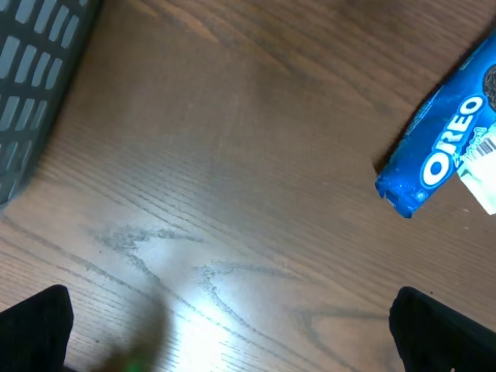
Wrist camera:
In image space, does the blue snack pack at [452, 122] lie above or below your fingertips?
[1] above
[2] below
1
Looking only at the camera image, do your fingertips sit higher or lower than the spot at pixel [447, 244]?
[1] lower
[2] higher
1
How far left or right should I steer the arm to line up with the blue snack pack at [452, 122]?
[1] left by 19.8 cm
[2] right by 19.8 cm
2
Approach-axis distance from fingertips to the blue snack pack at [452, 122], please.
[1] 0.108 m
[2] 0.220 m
2
